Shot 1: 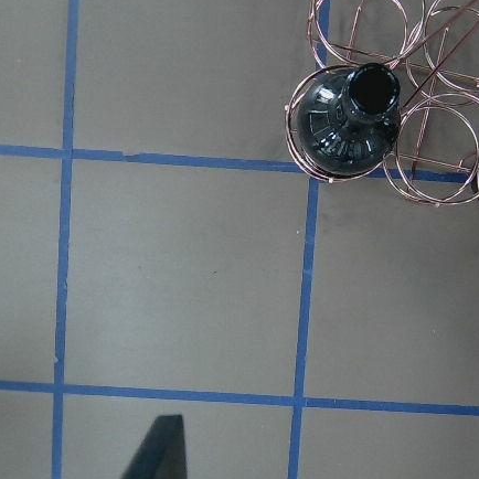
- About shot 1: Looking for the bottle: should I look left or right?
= right
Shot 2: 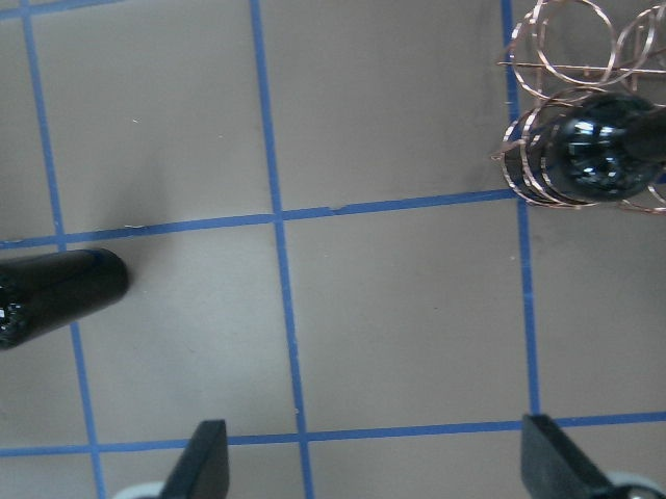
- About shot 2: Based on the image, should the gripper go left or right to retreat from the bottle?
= right
